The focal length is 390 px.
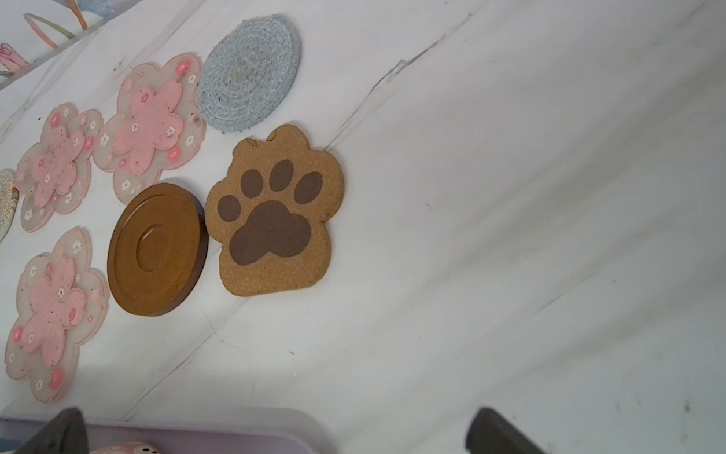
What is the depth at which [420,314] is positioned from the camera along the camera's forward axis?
24.2 cm

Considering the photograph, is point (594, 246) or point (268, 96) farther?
point (268, 96)

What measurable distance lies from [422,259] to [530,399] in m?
0.08

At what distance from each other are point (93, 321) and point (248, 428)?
0.19 m

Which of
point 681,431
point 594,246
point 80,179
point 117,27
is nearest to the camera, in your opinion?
point 681,431

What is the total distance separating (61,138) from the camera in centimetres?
39.9

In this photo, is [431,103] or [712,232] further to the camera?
[431,103]

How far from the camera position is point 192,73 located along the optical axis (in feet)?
1.15

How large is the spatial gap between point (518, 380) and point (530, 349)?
0.051ft

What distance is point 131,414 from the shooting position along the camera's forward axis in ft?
0.93

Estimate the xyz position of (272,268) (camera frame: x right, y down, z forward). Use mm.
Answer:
(-66, 27, 271)

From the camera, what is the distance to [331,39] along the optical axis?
31.1 cm

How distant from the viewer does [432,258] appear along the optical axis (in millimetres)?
248

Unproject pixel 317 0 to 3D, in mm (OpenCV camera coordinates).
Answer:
(-41, -182, 325)

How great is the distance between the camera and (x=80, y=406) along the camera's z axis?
298 mm

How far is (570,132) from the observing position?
244mm

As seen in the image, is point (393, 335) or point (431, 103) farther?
point (431, 103)

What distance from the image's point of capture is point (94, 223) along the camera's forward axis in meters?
0.35

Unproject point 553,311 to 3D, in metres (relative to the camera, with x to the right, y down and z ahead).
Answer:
(0.091, 0.039, 0.225)

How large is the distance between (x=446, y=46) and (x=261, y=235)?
0.18m

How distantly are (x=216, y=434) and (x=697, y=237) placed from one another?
28.0cm

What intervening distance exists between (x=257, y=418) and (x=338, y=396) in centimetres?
5.9

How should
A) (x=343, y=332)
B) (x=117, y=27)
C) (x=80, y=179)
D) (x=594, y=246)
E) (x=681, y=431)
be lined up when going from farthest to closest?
(x=117, y=27) → (x=80, y=179) → (x=343, y=332) → (x=594, y=246) → (x=681, y=431)
